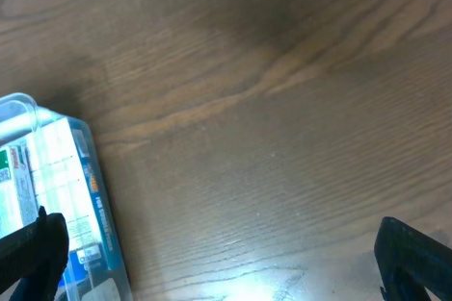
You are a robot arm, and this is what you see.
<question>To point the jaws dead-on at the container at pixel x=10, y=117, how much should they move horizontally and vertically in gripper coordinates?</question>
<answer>Left 213 mm, then down 50 mm.</answer>
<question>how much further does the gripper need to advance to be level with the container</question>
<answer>214 mm.</answer>
